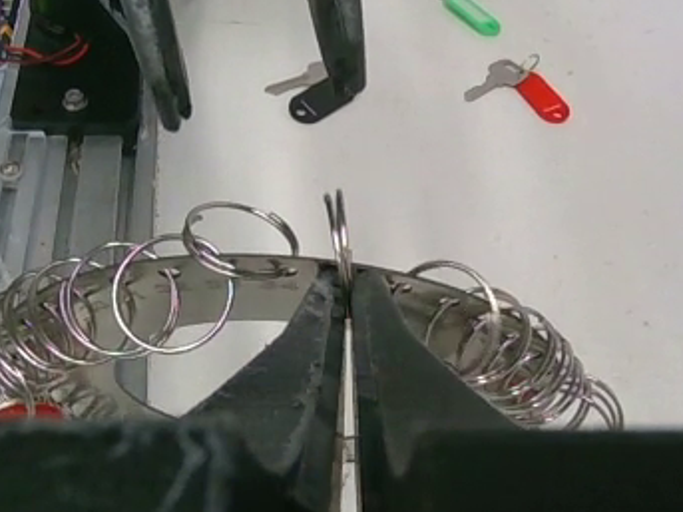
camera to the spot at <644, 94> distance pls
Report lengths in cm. 51.4 cm.
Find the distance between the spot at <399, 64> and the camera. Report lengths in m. 0.501 m.
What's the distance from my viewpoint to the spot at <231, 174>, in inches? 16.9 in.
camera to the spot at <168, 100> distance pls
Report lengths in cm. 12.2 cm.
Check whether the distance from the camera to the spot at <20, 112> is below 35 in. Yes.
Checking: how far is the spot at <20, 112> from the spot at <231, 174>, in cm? 12.4 cm.
